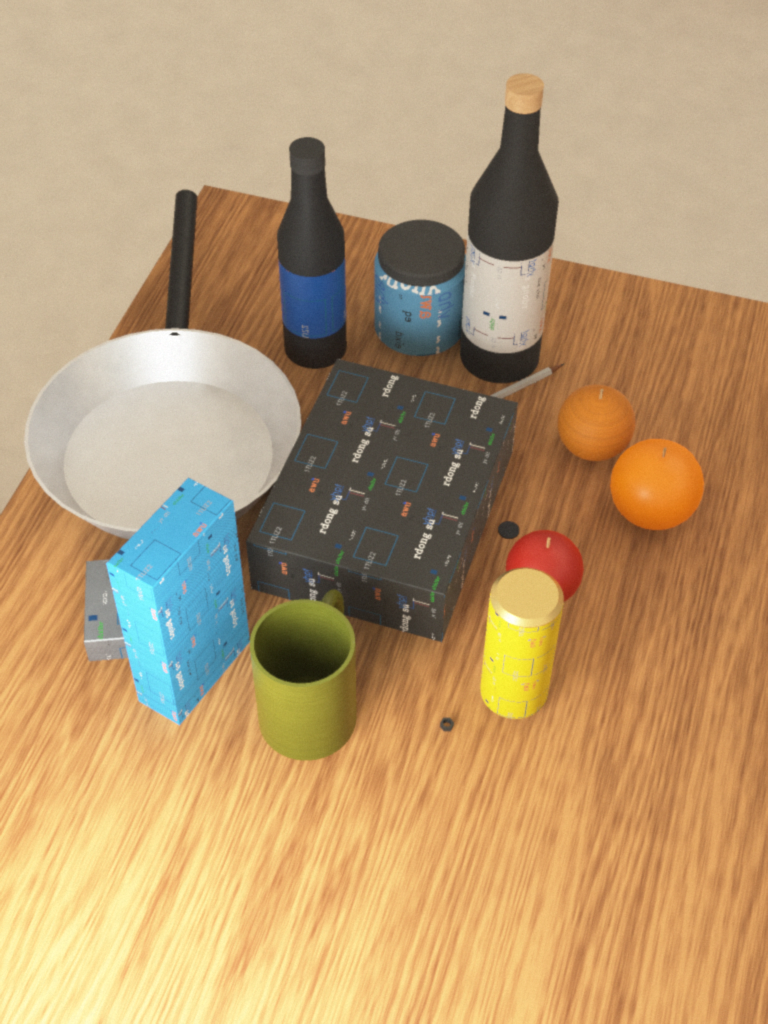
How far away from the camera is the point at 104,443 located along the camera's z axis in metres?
1.315

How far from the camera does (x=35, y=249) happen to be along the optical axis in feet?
7.931

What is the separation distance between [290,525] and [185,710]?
0.169m

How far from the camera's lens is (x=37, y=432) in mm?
1281

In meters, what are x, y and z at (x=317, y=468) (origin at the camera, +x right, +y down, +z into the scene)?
(-0.055, -0.036, 1.215)

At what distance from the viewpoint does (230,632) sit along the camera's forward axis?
114.2cm

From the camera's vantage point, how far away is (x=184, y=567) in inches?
40.30

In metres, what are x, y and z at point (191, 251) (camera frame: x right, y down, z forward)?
(-0.184, -0.250, 1.400)

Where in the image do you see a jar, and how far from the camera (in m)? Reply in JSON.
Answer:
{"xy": [419, 287], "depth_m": 1.324}

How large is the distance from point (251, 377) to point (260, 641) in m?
0.338

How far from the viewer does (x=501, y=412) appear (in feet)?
4.123

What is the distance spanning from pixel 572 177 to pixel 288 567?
1558 mm

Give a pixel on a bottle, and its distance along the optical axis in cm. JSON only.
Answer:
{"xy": [509, 246], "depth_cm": 124.2}

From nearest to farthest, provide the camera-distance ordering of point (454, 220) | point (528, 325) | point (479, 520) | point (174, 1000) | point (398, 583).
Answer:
point (174, 1000), point (398, 583), point (479, 520), point (528, 325), point (454, 220)

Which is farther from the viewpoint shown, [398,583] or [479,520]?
[479,520]

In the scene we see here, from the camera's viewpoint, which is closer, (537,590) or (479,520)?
(537,590)

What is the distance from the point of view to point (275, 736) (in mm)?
1103

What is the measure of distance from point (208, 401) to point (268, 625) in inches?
13.08

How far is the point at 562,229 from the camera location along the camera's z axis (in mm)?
2456
